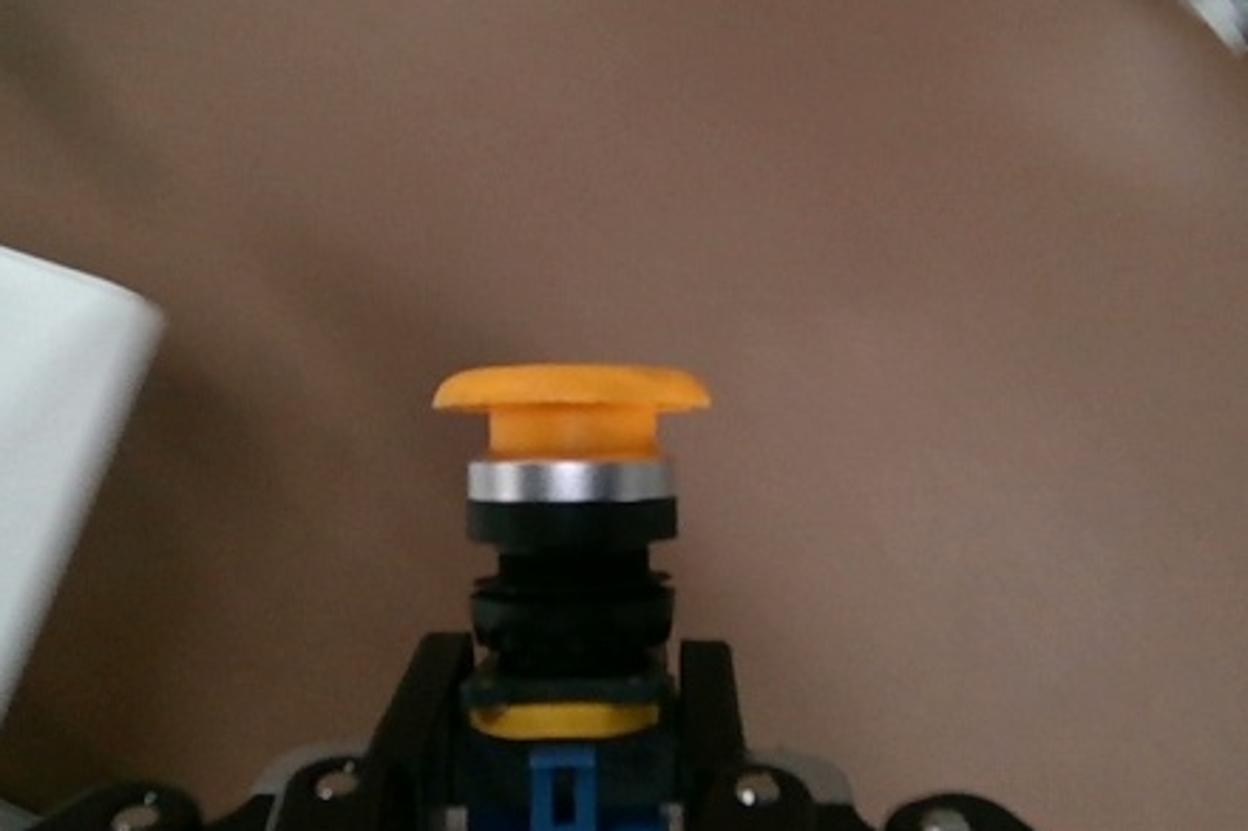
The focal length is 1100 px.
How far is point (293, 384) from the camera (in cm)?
48.8
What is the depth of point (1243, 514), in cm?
43.9
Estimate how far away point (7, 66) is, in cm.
51.7
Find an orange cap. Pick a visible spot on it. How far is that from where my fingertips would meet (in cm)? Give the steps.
Where the fingertips would meet: pixel (581, 707), depth ≈ 16.4 cm
Orange cap: pixel (548, 409), depth ≈ 13.7 cm
Forward = object depth - fingertip depth = 13.7 - 16.4 = -2.7 cm
Right of the fingertips ≈ -0.2 cm
Down from the fingertips ≈ -4.7 cm
Distance = √(forward² + right² + down²) = √((-2.7)² + (-0.2)² + (-4.7)²) = 5.4 cm
